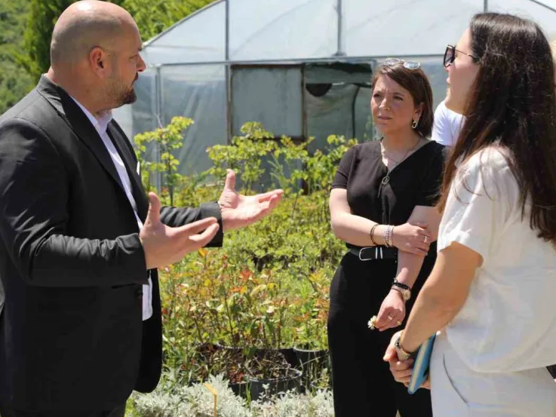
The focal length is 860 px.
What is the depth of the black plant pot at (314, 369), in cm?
446.9
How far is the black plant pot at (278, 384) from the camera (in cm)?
425.8
